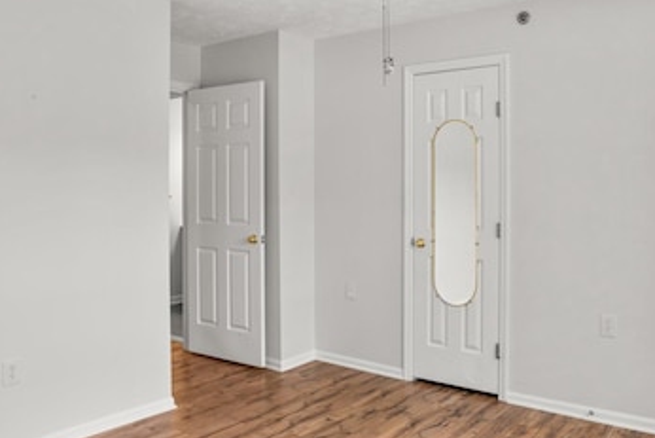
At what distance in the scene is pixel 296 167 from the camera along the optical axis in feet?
15.9

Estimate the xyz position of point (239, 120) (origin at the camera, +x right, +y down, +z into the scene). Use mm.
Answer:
(-645, -729, 4765)

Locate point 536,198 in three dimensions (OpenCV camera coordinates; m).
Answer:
(1.26, -0.13, 3.87)

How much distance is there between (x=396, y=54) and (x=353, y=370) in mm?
2270

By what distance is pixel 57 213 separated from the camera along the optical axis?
11.1ft

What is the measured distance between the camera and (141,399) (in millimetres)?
3824

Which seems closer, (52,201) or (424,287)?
(52,201)

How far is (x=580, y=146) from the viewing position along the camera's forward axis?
3.68 metres

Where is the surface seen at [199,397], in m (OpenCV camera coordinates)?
(-0.80, 1.12, 4.18)

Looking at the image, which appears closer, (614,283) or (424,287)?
(614,283)

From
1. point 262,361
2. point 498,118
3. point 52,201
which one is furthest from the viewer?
point 262,361

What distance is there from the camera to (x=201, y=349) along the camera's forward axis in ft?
16.9

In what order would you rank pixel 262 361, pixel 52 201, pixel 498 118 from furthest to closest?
pixel 262 361, pixel 498 118, pixel 52 201

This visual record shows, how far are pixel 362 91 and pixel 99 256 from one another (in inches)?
84.8

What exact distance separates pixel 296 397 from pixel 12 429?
63.9 inches

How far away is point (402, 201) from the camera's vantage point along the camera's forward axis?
4491mm

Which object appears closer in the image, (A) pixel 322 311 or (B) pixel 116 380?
(B) pixel 116 380

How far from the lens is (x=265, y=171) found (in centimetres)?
478

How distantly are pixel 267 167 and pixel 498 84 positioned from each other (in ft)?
5.77

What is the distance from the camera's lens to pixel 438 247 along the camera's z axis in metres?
4.34

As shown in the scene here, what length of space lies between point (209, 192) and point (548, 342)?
8.72ft

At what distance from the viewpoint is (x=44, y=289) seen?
11.0ft

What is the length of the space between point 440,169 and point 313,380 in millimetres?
1680
